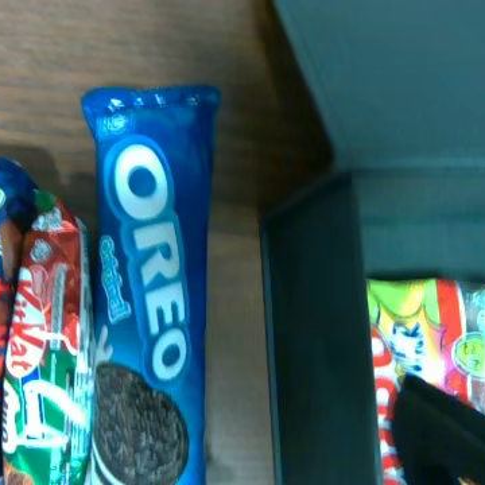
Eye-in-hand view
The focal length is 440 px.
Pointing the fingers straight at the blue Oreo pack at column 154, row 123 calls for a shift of 1.0 centimetres left and 3.9 centimetres up.
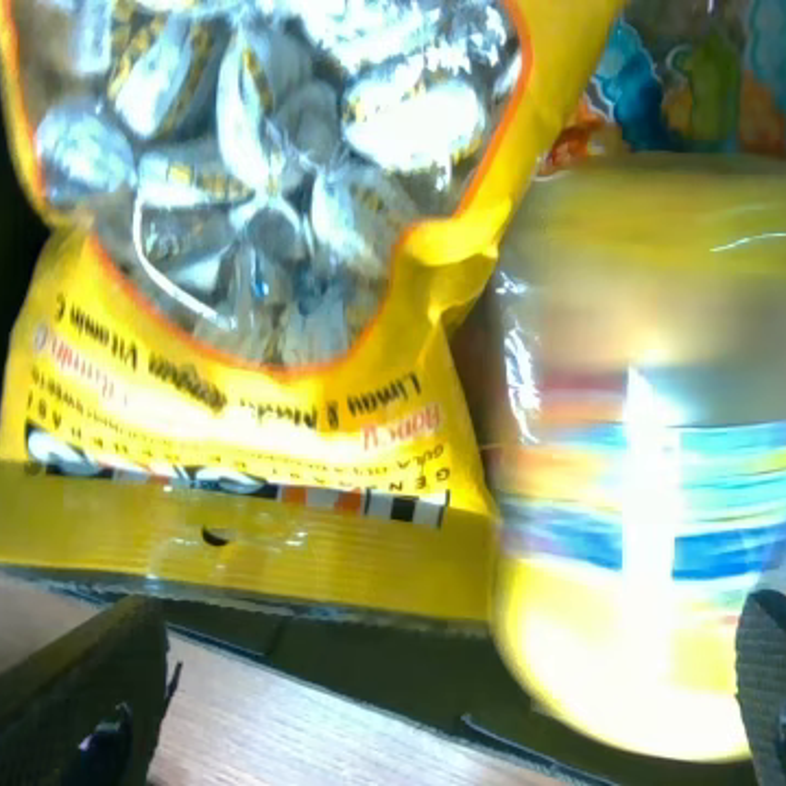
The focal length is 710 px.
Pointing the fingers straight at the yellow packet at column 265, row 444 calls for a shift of 3.3 centimetres left and 0.8 centimetres up.
